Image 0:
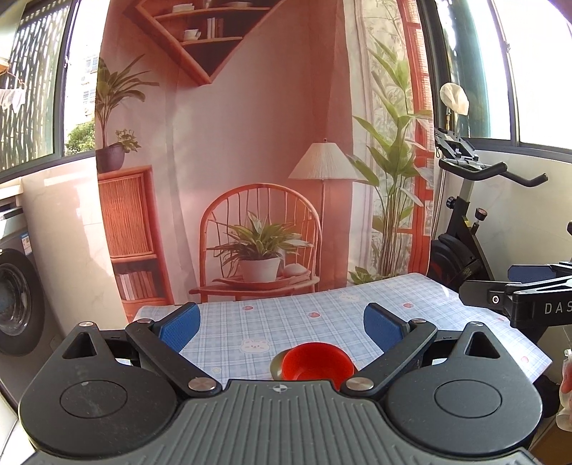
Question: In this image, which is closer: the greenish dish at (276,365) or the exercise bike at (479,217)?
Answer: The greenish dish.

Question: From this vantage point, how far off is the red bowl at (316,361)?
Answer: 0.44 metres.

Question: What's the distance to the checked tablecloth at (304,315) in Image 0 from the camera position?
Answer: 0.65 metres.

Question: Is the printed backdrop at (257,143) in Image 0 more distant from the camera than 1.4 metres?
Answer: No.

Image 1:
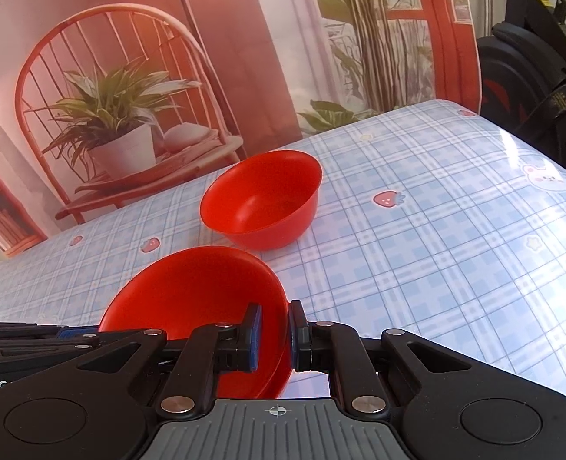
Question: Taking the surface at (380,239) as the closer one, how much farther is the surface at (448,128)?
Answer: 0.09 metres.

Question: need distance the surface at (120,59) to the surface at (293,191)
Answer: 0.40 metres.

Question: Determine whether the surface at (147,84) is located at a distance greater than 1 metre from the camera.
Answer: No.

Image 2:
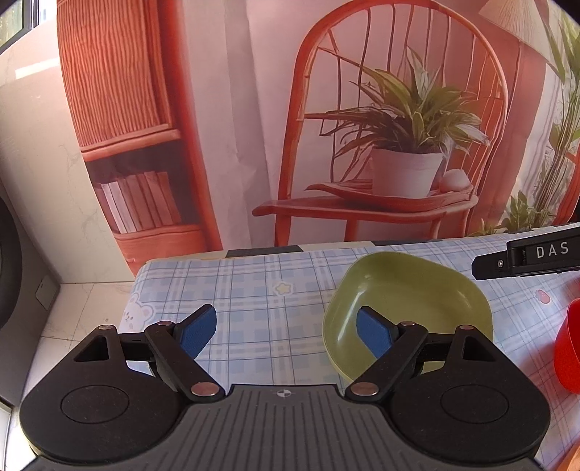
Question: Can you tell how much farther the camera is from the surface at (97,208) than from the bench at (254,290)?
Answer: 0.46 metres.

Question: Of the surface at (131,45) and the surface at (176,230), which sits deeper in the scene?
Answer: The surface at (176,230).

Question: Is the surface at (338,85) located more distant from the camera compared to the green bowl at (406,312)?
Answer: Yes.

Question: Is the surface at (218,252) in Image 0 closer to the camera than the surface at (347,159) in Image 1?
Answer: No.

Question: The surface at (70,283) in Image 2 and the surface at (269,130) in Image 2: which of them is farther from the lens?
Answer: The surface at (70,283) in Image 2.

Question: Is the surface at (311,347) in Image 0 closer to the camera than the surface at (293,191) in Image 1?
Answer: No.

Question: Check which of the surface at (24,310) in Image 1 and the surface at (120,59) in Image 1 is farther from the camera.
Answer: The surface at (120,59) in Image 1.

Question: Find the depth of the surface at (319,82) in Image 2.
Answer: 0.28 metres.

